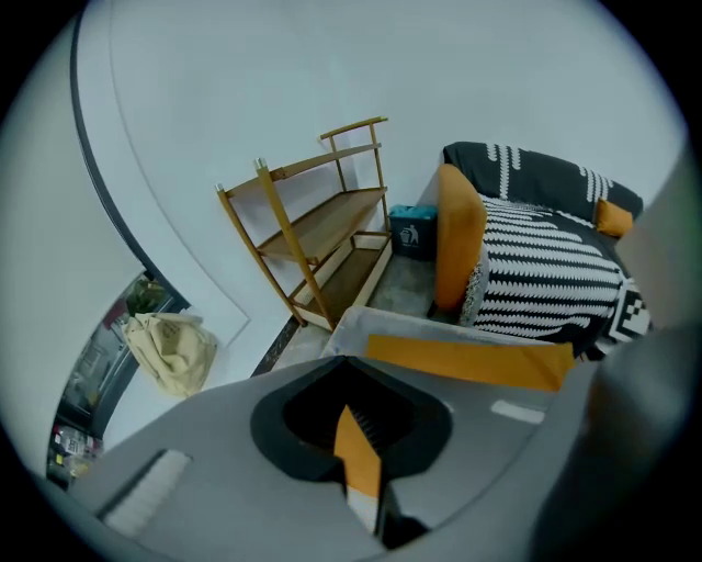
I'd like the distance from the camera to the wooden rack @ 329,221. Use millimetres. 627 mm from the camera.
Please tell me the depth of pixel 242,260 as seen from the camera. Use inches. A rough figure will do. 20 in from the camera.
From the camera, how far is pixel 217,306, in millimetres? Close to 439 mm.
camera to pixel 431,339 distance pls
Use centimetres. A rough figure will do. 42 cm or so.
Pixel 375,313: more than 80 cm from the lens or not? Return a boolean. false
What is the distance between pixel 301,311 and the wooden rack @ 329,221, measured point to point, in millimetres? ~407 mm
